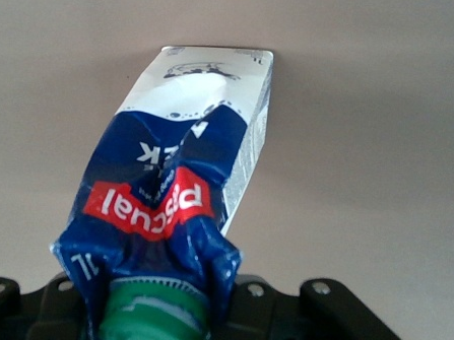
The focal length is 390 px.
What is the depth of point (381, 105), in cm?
27.2
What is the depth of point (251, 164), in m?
0.21
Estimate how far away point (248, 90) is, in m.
0.20
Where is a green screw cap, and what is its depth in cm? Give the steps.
Position in the image: (152, 320)
Edges: (104, 319), (207, 319)
Span in the image = 207 − 104 = 103 px
Physical span ≈ 2.7 cm
Depth = focal length × physical span ÷ span in the image = 390 × 2.7 ÷ 103 = 10.2 cm
